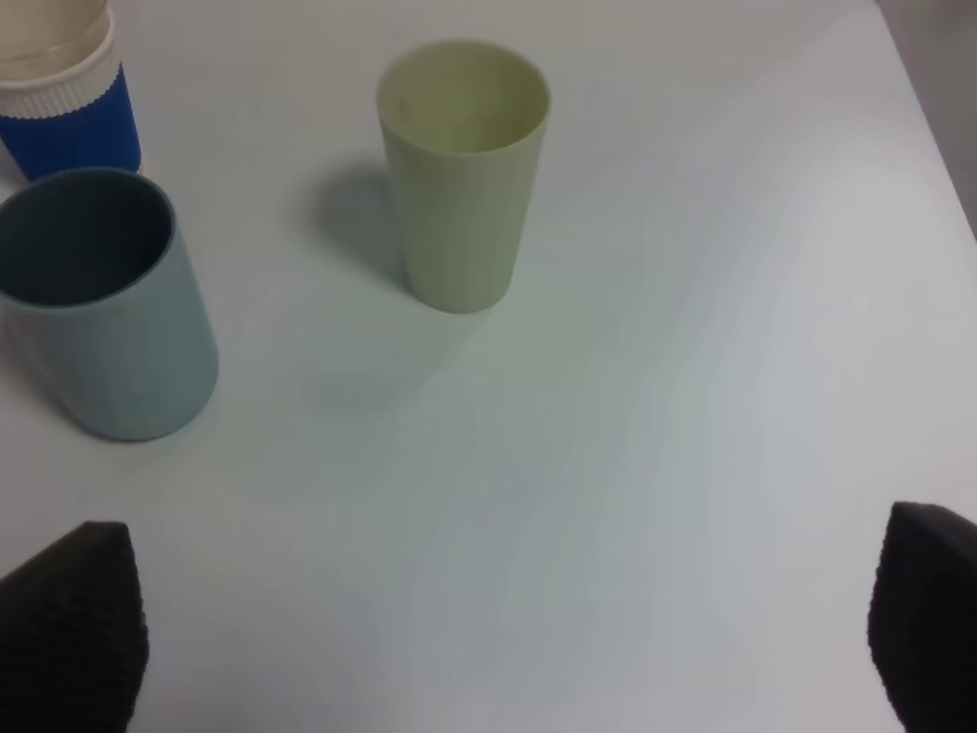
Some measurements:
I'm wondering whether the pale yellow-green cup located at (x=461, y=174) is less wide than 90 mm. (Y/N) Y.
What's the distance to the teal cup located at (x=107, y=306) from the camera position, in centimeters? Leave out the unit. 31.8
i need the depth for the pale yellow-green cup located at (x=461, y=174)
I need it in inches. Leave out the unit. 14.1
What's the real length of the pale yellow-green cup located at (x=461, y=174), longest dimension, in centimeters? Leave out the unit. 12.1
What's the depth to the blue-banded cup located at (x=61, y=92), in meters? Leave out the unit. 0.413
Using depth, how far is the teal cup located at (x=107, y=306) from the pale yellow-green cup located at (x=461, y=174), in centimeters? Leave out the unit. 13.8
